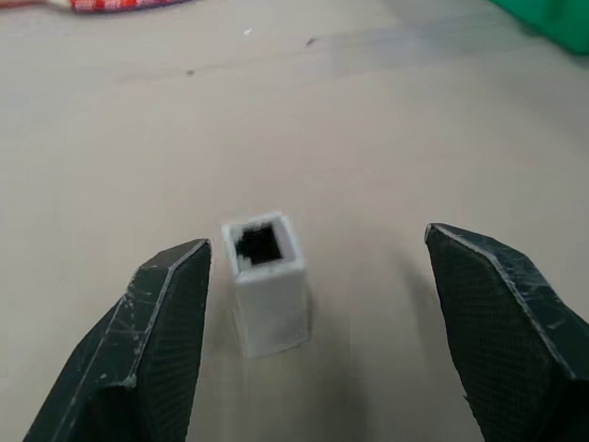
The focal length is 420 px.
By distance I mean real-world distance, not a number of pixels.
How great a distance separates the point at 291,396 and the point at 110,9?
12.84 inches

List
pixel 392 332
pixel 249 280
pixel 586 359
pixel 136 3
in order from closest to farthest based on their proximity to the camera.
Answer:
1. pixel 586 359
2. pixel 249 280
3. pixel 392 332
4. pixel 136 3

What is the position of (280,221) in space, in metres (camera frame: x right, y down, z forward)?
(-0.004, 0.000, 0.102)

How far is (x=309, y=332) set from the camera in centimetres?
11.4

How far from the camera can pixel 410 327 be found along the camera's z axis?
11.3 cm

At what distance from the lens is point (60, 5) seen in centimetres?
32.1

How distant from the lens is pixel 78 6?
31.3cm

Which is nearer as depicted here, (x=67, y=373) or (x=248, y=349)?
(x=67, y=373)

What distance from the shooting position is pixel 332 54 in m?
0.24

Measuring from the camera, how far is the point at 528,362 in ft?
0.21

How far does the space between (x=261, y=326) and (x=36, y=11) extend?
0.35m

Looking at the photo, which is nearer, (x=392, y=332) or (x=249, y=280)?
(x=249, y=280)

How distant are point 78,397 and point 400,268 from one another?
94mm

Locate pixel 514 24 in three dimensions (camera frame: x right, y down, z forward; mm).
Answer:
(134, -120, 259)

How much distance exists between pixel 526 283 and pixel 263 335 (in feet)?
0.20

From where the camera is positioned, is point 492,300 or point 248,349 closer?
point 492,300

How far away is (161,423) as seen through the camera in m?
0.06

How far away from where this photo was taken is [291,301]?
99 mm

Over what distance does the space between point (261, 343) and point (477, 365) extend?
51mm

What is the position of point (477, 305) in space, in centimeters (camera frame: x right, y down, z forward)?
(3.3, 1.5, 7.7)

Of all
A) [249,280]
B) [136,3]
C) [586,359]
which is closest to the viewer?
[586,359]

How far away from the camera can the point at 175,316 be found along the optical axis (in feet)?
0.23

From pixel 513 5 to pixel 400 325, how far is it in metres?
0.25
